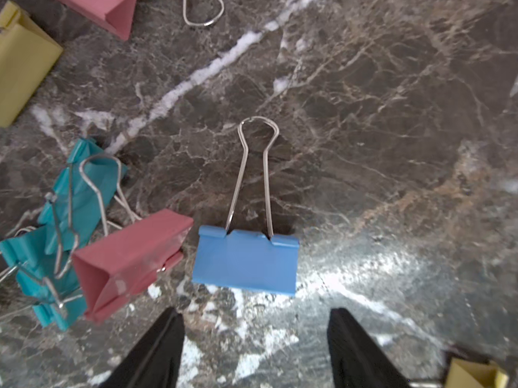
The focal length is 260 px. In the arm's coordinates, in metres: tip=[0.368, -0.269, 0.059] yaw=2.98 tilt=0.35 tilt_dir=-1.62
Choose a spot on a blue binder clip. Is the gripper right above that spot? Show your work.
Blue binder clip: pixel (246, 260)
Where the gripper would land: (258, 279)
Gap right in the image ~ -0.006 m
Gap up in the image ~ 0.008 m
Image right, in the arm's axes = (cos(yaw), sin(yaw)) = (cos(2.98), sin(2.98)) = (-0.987, 0.161)
Image up, in the arm's axes = (-sin(yaw), cos(yaw)) = (-0.161, -0.987)
Move = gap right * image right + gap up * image up = -0.006 * (-0.987, 0.161) + 0.008 * (-0.161, -0.987) = (0.005, -0.009) m
Target = tip + move = (0.368, -0.269) + (0.005, -0.009) = (0.373, -0.278) m
Distance to move = sqrt(0.005**2 + (-0.009)**2) = 0.010 m
Lined up (within 0.02 m)? 0.010 < 0.02, so yes
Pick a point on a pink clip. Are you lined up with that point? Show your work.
Pink clip: pixel (130, 265)
Where the gripper would land: (258, 279)
Gap right in the image ~ -0.048 m
Gap up in the image ~ 0.017 m
Image right, in the arm's axes = (cos(yaw), sin(yaw)) = (cos(2.98), sin(2.98)) = (-0.987, 0.161)
Image up, in the arm's axes = (-sin(yaw), cos(yaw)) = (-0.161, -0.987)
Move = gap right * image right + gap up * image up = -0.048 * (-0.987, 0.161) + 0.017 * (-0.161, -0.987) = (0.045, -0.025) m
Target = tip + move = (0.368, -0.269) + (0.045, -0.025) = (0.413, -0.294) m
Distance to move = sqrt(0.045**2 + (-0.025)**2) = 0.051 m
Lined up (within 0.02 m)? 0.051 >= 0.02, so no
